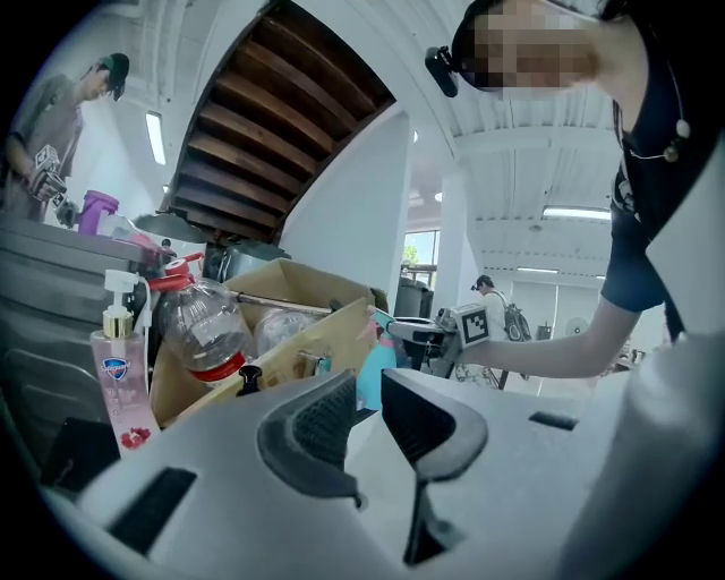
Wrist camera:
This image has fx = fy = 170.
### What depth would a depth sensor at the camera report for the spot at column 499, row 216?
Around 96.9 inches

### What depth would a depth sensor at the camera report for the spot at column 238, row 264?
Around 41.2 inches

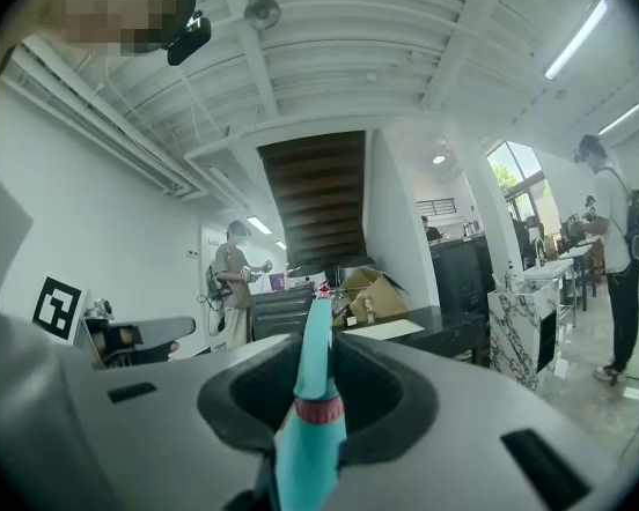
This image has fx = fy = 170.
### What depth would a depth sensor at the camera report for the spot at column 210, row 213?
Around 106.4 inches

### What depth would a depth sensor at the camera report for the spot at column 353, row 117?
Around 55.4 inches

